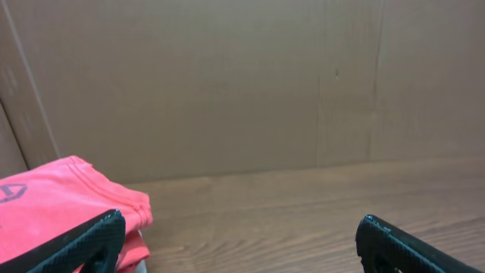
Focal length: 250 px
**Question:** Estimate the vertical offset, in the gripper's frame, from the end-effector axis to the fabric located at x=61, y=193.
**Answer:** down: 10.9 cm

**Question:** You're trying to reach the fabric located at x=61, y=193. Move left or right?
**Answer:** left

